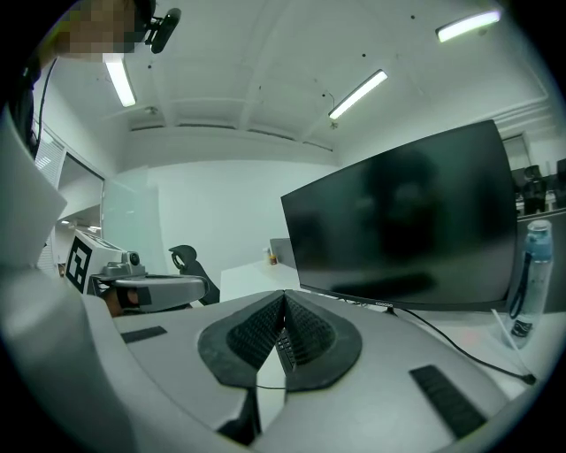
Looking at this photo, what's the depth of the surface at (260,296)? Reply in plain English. From the viewpoint of this photo, the surface at (260,296) is 9.3 centimetres away.
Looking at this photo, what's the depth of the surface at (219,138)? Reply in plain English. From the viewpoint of this photo, the surface at (219,138) is 231.4 centimetres away.
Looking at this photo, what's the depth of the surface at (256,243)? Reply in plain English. From the viewpoint of this photo, the surface at (256,243) is 227.8 centimetres away.
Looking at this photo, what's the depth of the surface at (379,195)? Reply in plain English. From the viewpoint of this photo, the surface at (379,195) is 24.7 centimetres away.
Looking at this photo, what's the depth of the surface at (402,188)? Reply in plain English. From the viewpoint of this photo, the surface at (402,188) is 20.9 centimetres away.
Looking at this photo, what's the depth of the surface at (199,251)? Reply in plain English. From the viewpoint of this photo, the surface at (199,251) is 185.0 centimetres away.
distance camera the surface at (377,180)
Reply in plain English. Looking through the camera, the surface at (377,180) is about 24.5 centimetres away.
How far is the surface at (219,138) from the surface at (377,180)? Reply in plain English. The surface at (219,138) and the surface at (377,180) sit about 306.9 centimetres from each other.
